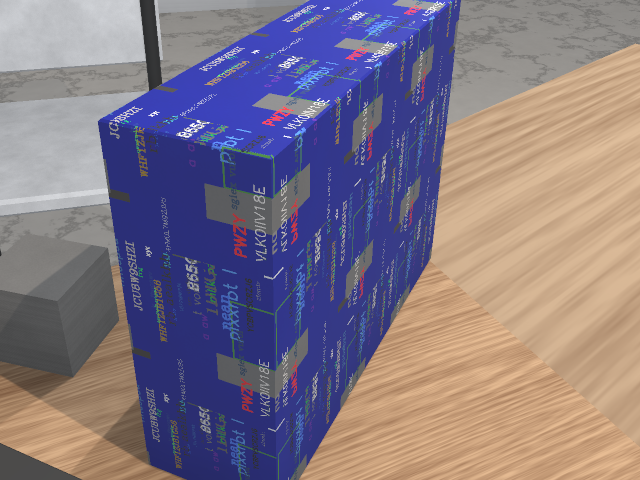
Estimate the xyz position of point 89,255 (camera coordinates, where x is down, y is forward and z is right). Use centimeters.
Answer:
(0.8, 37.6, -11.4)

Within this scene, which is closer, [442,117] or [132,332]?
[132,332]

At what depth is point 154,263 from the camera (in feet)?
0.856

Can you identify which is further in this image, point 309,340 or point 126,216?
point 309,340

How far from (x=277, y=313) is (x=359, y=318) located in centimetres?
10.0

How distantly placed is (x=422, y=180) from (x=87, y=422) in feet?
0.660

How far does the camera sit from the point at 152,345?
28.3 centimetres

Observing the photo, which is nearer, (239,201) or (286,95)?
(239,201)

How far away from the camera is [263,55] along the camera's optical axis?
0.293m

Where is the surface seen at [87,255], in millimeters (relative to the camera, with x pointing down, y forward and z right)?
(8, 376, -115)

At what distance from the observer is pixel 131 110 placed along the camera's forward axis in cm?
24.5

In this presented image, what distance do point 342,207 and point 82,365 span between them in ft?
0.562

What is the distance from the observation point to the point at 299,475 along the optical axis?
318 millimetres

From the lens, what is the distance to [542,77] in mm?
2996

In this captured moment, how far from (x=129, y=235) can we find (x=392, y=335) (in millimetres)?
183

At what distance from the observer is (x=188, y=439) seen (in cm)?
30.3

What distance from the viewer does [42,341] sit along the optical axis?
362 mm
